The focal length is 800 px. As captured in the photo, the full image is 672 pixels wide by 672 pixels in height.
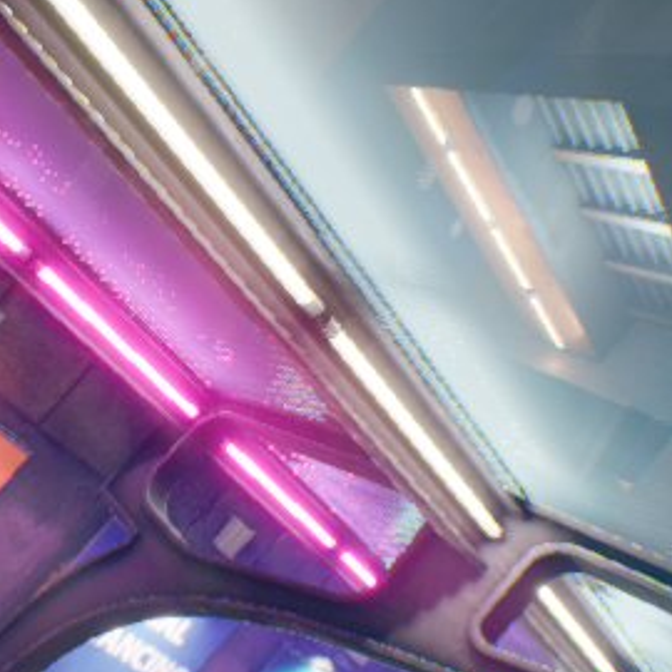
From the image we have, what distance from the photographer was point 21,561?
7.85 m

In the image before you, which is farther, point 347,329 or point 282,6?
point 282,6

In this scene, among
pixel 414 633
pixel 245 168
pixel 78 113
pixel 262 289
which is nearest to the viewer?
pixel 78 113

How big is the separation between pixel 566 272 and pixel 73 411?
14197 millimetres

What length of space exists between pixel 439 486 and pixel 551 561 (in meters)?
0.83

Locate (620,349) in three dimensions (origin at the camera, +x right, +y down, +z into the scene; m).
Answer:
(6.54, 0.34, 21.33)

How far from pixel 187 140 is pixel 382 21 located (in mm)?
10333

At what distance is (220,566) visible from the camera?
6.20m

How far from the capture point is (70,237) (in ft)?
23.4

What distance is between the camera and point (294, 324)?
154 inches

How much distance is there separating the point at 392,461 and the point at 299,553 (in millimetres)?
6295

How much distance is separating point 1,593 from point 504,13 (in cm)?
928

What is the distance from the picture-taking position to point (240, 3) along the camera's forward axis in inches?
589

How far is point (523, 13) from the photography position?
10.7m

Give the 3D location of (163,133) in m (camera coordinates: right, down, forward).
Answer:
(-0.70, -0.80, 3.09)

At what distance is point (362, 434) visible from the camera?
4323mm

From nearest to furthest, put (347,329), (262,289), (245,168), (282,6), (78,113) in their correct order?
(78,113) < (245,168) < (262,289) < (347,329) < (282,6)

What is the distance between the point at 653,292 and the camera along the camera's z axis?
800 inches

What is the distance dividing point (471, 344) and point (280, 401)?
1612 cm

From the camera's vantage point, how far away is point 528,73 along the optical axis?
1261 centimetres

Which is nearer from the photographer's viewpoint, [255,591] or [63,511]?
[255,591]

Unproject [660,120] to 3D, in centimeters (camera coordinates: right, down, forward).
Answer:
(454, -316, 1313)

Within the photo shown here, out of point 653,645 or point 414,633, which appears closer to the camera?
point 414,633
